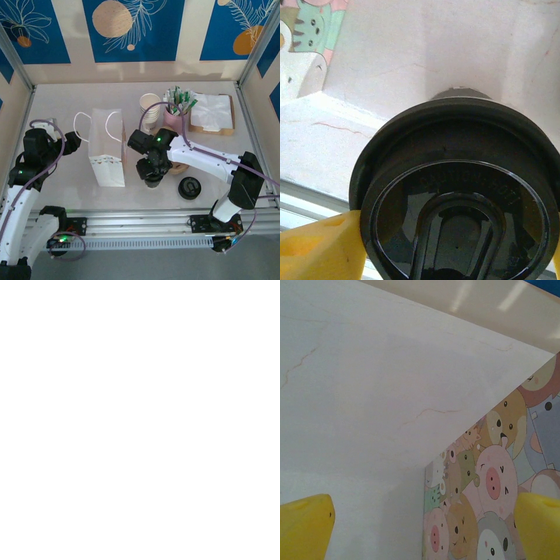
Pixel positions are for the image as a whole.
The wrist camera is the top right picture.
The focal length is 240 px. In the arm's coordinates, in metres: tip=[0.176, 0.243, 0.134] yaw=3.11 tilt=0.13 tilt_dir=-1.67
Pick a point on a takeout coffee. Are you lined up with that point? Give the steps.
Takeout coffee: at (458, 175)
Spot straight below the gripper: (460, 223)
Gap right in the image ≈ -0.001 m
Gap up in the image ≈ 0.025 m
Image right, in the arm's axes = (cos(yaw), sin(yaw)) = (cos(3.11), sin(3.11)) = (-1.000, 0.032)
Image up, in the arm's axes = (-sin(yaw), cos(yaw)) = (-0.032, -1.000)
Move = gap right × image right + gap up × image up = -0.001 × (-1.000, 0.032) + 0.025 × (-0.032, -1.000) = (0.000, -0.025) m
New position = tip + move = (0.176, 0.243) + (0.000, -0.025) = (0.176, 0.218) m
Distance to move = √(0.000² + (-0.025)²) = 0.025 m
Lined up (within 0.02 m)? 0.025 ≥ 0.02, so no
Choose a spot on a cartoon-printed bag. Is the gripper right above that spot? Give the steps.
Cartoon-printed bag: at (297, 44)
Spot straight below the gripper: (460, 223)
Gap right in the image ≈ -0.096 m
Gap up in the image ≈ 0.067 m
Image right, in the arm's axes = (cos(yaw), sin(yaw)) = (cos(3.11), sin(3.11)) = (-1.000, 0.032)
Image up, in the arm's axes = (-sin(yaw), cos(yaw)) = (-0.032, -1.000)
Move = gap right × image right + gap up × image up = -0.096 × (-1.000, 0.032) + 0.067 × (-0.032, -1.000) = (0.094, -0.070) m
New position = tip + move = (0.176, 0.243) + (0.094, -0.070) = (0.270, 0.173) m
Distance to move = √(0.094² + (-0.070)²) = 0.117 m
Lined up (within 0.02 m)? 0.117 ≥ 0.02, so no
